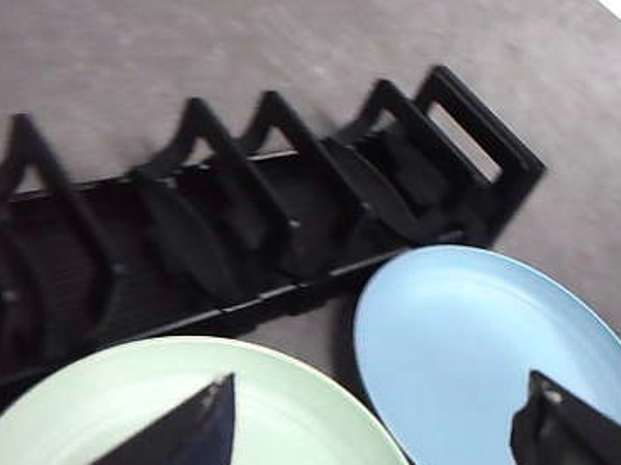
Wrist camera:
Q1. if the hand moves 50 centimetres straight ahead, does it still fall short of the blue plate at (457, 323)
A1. No

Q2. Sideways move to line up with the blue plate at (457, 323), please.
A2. Should be 49 millimetres right.

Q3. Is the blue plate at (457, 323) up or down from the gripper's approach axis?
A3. Move the gripper down.

